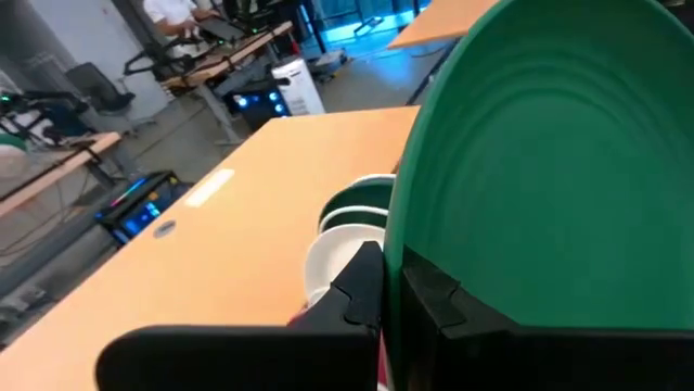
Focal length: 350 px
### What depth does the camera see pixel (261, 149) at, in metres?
1.29

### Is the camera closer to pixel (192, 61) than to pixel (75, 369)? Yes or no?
no

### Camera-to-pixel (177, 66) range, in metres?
3.37

